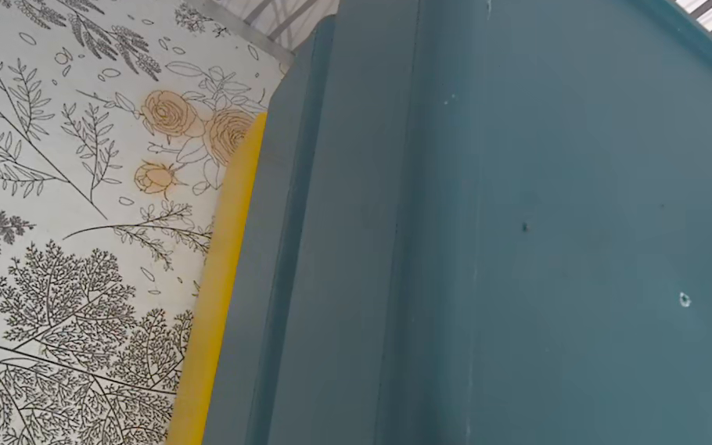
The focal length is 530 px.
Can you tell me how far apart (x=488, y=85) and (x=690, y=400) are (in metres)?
0.10

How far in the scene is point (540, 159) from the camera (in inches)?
5.23

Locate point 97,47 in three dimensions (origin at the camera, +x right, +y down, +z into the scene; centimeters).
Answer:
(-14.0, -8.8, 31.2)

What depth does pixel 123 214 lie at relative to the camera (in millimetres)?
293

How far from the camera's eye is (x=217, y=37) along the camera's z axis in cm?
35.1

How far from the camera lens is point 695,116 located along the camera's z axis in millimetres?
178

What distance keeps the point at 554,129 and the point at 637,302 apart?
1.95 inches

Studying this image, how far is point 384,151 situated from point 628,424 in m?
0.09

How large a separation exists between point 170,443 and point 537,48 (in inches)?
8.70

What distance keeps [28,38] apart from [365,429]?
0.958 feet

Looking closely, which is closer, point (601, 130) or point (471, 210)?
point (471, 210)

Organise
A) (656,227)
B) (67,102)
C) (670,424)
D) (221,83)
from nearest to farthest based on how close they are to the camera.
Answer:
(670,424) < (656,227) < (67,102) < (221,83)

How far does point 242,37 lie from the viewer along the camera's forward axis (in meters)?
0.36

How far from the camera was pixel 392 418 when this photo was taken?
8.6 cm

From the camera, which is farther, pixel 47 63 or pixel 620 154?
pixel 47 63

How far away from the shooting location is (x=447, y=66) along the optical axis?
11.8cm

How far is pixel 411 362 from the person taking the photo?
0.291 feet

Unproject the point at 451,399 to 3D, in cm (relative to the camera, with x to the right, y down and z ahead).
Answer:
(1.7, 2.9, 8.7)

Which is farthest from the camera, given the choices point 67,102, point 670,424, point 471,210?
point 67,102

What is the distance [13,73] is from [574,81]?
273mm

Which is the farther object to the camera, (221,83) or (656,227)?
(221,83)

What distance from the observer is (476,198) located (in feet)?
0.37

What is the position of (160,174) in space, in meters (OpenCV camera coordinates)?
(-0.108, -0.023, 0.308)
